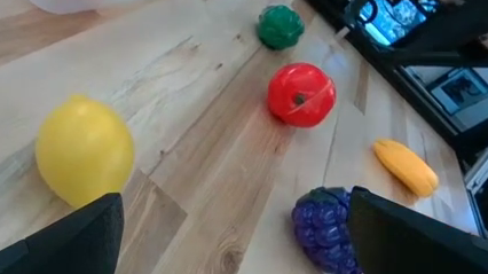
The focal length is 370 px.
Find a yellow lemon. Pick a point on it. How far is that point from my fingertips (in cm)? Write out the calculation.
Where the fingertips would meet: at (232, 207), depth ≈ 11.0 cm
Yellow lemon: at (84, 149), depth ≈ 15.4 cm
Ahead = object depth − fingertip depth = 15.4 − 11.0 = 4.4 cm
Right of the fingertips ≈ -5.7 cm
Down from the fingertips ≈ -1.6 cm
Total distance = √(ahead² + right² + down²) = √(4.4² + (-5.7)² + (-1.6)²) = 7.4 cm
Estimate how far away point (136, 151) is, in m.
0.223
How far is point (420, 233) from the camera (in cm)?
7.5
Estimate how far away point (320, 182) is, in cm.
33.0
